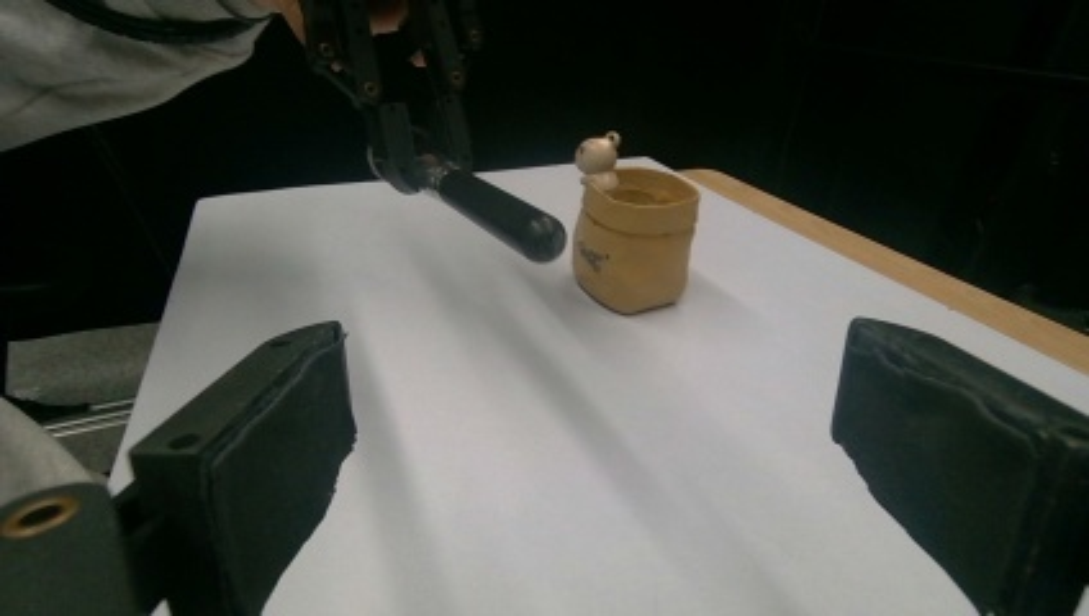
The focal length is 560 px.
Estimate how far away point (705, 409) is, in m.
0.290
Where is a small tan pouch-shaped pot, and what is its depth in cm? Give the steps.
Location: (630, 239)
Edge pixels: (576, 223), (694, 227)
Size in pixels = sqrt((694 - 576)^2 + (227 - 223)^2) = 118 px
Physical size: about 7.6 cm
Distance = focal length * physical size / size in pixels = 560 * 7.6 / 118 = 36.1 cm
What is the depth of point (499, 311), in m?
0.370
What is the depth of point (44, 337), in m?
1.398
